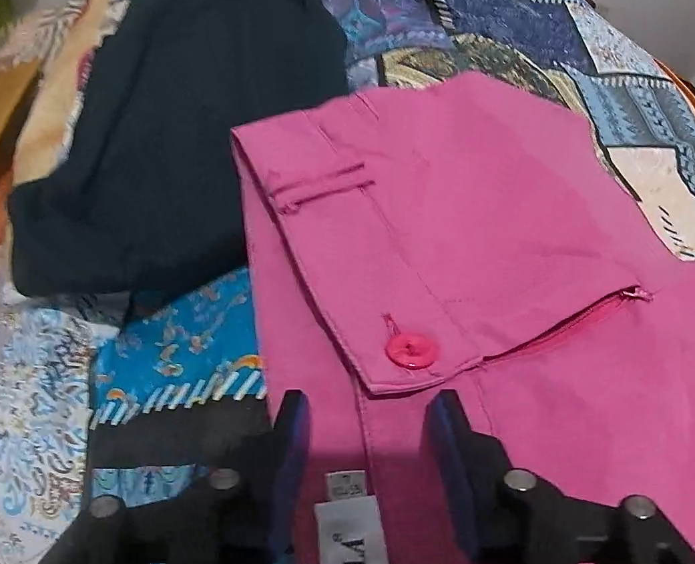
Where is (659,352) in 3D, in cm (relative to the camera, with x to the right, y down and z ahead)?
(12.9, 2.8, 13.2)

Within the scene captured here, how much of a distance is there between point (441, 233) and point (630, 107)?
1.274 ft

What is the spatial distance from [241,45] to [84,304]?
22.7cm

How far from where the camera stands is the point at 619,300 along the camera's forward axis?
5.76 inches

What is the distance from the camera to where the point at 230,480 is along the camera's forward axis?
0.07m

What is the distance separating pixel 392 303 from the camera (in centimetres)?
14.5

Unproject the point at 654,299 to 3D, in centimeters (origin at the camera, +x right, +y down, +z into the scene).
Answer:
(13.7, 0.6, 14.6)

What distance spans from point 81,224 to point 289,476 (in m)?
0.23

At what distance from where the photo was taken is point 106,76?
24.9cm

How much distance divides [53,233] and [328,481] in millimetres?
235

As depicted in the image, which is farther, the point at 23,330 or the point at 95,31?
the point at 95,31

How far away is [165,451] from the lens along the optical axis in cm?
15.2

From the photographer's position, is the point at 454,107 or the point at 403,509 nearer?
the point at 403,509

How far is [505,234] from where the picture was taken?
17.4cm

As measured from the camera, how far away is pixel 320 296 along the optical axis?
146 millimetres

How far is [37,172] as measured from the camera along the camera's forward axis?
292mm

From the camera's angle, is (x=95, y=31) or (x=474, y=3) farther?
(x=474, y=3)
